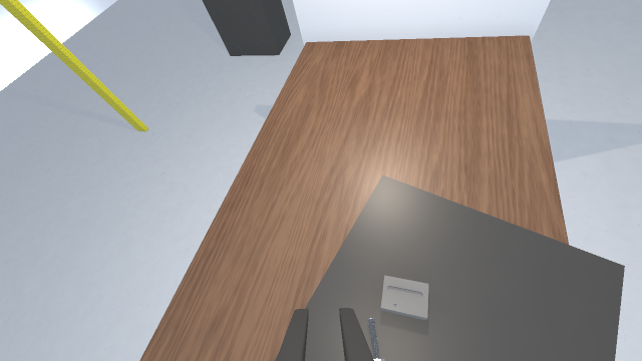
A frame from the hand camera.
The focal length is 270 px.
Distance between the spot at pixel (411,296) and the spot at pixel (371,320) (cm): 7.4
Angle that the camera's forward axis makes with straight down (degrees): 35
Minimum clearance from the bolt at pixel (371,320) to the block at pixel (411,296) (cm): 1.7
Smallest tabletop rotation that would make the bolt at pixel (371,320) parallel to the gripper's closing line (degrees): 87
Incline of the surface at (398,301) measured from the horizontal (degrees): 2
